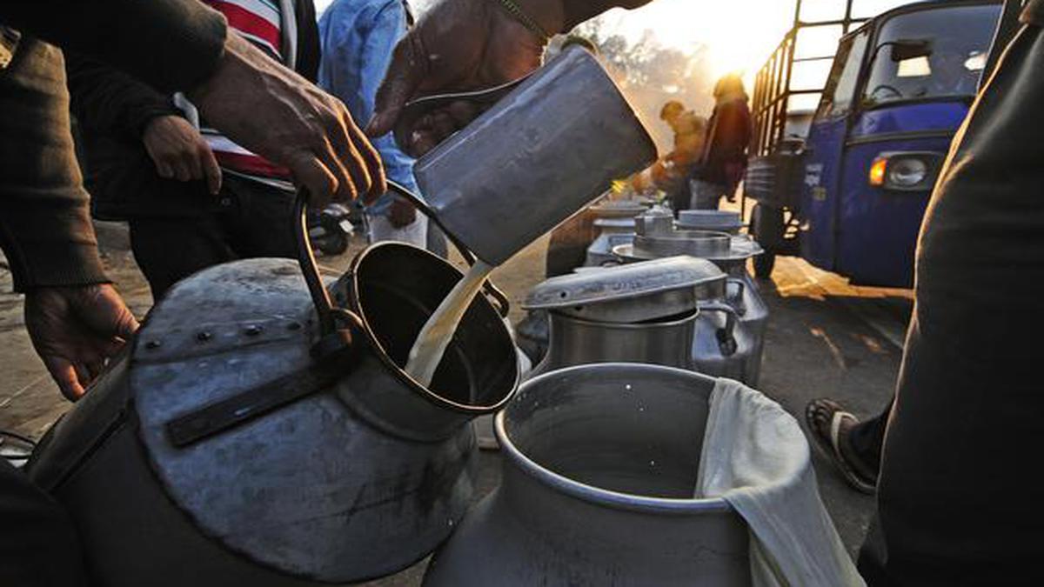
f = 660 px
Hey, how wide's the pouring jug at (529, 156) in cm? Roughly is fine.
11 centimetres.
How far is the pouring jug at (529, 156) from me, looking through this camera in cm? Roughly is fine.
47 centimetres.
